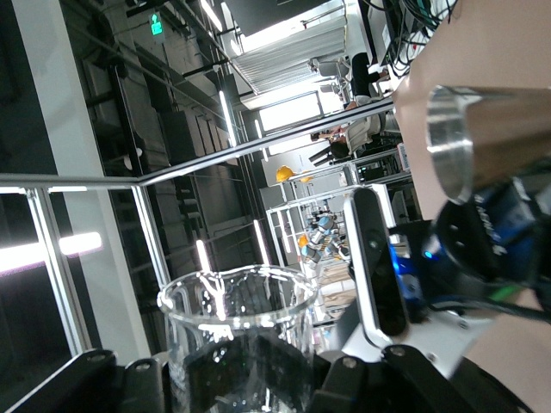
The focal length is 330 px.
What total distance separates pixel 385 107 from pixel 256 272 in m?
1.317

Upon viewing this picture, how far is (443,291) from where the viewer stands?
203mm

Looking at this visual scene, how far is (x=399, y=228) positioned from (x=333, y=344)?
0.098 m

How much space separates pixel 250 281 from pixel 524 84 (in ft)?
1.818

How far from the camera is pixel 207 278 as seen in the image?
127 mm

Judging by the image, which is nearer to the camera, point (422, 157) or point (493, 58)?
point (493, 58)

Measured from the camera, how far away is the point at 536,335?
650 mm

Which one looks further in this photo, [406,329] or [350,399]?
[406,329]

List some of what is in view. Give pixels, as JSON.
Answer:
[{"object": "clear glass beaker", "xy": [237, 330]}]

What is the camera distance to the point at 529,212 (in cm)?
16.6

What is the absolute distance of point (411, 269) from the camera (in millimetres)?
214

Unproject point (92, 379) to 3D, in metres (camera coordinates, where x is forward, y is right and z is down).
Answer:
(0.091, -0.051, 0.048)

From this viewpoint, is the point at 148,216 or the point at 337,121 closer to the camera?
the point at 337,121

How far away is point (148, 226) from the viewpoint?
1.477 metres

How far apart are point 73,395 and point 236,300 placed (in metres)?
0.058

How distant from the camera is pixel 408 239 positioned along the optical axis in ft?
0.746

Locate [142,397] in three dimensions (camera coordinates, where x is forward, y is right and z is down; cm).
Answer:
(9.0, -3.7, 5.1)

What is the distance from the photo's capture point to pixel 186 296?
0.117 m
